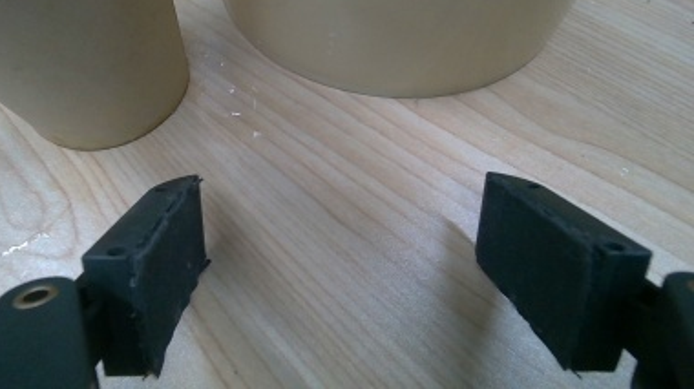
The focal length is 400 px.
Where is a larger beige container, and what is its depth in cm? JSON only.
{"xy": [388, 22], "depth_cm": 10.5}
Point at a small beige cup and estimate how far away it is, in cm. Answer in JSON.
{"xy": [50, 22], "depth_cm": 8.0}
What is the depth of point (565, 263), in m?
0.064
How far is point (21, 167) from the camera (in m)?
0.117
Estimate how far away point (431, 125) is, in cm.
12.5
